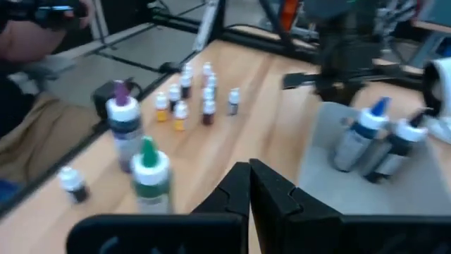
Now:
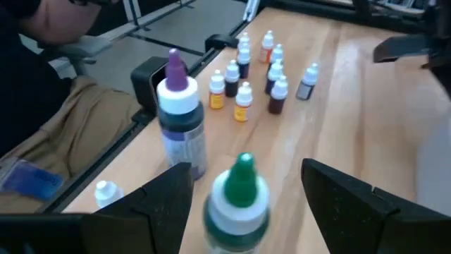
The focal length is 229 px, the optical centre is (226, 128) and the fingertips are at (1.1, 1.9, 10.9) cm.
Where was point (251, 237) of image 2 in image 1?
[159, 187]
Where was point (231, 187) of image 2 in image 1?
[144, 156]
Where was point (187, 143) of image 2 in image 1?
[130, 141]
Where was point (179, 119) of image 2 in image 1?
[124, 124]
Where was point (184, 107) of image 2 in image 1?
[127, 116]
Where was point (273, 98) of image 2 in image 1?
[203, 113]
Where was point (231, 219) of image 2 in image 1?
[144, 175]
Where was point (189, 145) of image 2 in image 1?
[132, 143]
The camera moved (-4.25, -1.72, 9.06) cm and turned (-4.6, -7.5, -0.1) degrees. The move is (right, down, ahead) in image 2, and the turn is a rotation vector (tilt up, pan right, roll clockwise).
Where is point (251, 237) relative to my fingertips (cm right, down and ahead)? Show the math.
In image 1: (159, 187)
Lens distortion: small
With the camera's turn undone = (159, 187) rotated by (4.6, 7.5, 0.1) degrees = (191, 166)
Disparity in y = 166 - 237 = -71 px
Pixels from centre = 166 - 128 = 38 px
Depth = (focal length × move down - pixels from centre × move ahead) / disparity = (229 × (-1.72) - 38 × 9.06) / (-71) = (-393.88 - 344.28) / (-71) = -738.16 / (-71) = 10.4 cm
Right of the camera = (x - centre x) × depth / focal length = (251 - 226) × 10.4 / 229 = 1.1 cm
Down from the camera = (y - centre y) × depth / focal length = (237 - 128) × 10.4 / 229 = 5.0 cm
From the fingertips = (right, down, depth) - fingertips = (1.1, 5.0, 10.4) - (1.1, 1.9, 10.9) = (0.0, 3.1, -0.5) cm
Would closing now pinch that exact spot? no
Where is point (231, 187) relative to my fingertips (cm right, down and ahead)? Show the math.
In image 1: (144, 156)
Lens distortion: small
With the camera's turn undone = (144, 156) rotated by (4.6, 7.5, 0.1) degrees = (177, 137)
Disparity in x = 177 - 231 = -54 px
Pixels from centre = 177 - 226 = -49 px
Depth = (focal length × move right - pixels from centre × move ahead) / disparity = (229 × (-4.25) - (-49) × 9.06) / (-54) = (-973.25 - (-443.94)) / (-54) = -529.31 / (-54) = 9.8 cm
Right of the camera = (x - centre x) × depth / focal length = (231 - 226) × 9.8 / 229 = 0.2 cm
Down from the camera = (y - centre y) × depth / focal length = (187 - 128) × 9.8 / 229 = 2.5 cm
From the fingertips = (right, down, depth) - fingertips = (0.2, 2.5, 9.8) - (1.1, 1.9, 10.9) = (-0.9, 0.6, -1.1) cm
Would closing now pinch that exact spot? yes
